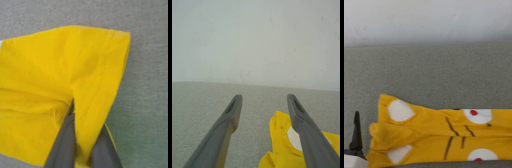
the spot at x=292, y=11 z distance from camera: 421 mm.
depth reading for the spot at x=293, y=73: 565 mm.
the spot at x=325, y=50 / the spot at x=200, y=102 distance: 535 mm.
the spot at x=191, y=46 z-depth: 533 mm.
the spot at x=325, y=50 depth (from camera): 489 mm.
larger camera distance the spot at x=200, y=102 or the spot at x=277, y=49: The spot at x=277, y=49.
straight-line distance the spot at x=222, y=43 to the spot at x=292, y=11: 317 mm.
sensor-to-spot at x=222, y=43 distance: 515 mm.
